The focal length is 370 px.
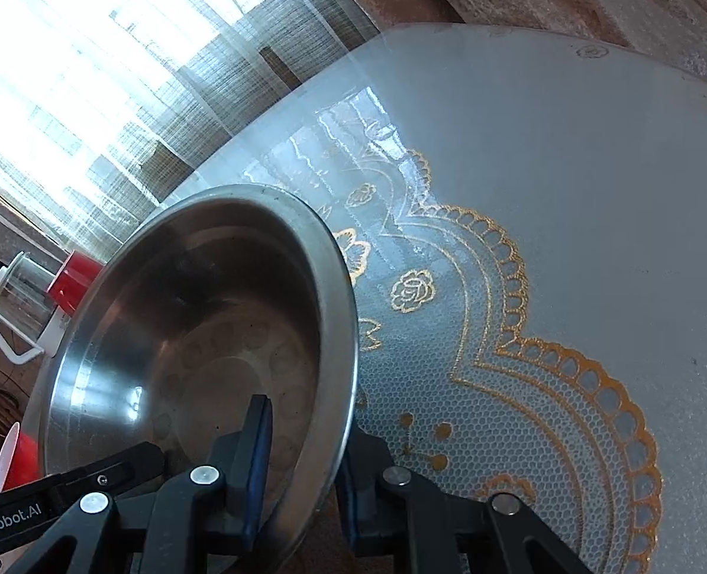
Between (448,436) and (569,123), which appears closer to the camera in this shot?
(448,436)

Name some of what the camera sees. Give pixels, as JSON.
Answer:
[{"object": "sheer-curtained window", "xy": [59, 44]}]

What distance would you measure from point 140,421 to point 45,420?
53 millimetres

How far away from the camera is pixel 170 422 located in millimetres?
150

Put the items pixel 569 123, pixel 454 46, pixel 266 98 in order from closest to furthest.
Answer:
pixel 569 123, pixel 454 46, pixel 266 98

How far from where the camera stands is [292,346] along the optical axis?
5.51 inches

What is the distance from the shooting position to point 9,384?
1101 mm

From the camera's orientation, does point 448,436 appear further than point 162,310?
No

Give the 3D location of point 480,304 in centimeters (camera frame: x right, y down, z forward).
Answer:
(4.6, 0.6, 12.6)

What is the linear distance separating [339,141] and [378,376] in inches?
8.65

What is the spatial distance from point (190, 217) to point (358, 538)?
0.136m

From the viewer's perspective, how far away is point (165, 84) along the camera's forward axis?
657mm

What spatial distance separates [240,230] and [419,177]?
104mm

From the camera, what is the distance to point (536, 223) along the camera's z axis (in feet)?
0.433

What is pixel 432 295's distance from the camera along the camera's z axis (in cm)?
14.1

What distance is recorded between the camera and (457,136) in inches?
7.79

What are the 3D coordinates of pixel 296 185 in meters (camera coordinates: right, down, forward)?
(-0.044, -0.080, 0.278)

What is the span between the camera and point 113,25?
0.518 m
